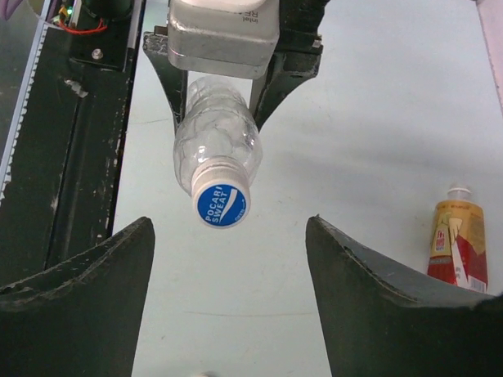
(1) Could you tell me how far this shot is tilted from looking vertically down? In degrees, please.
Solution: 26
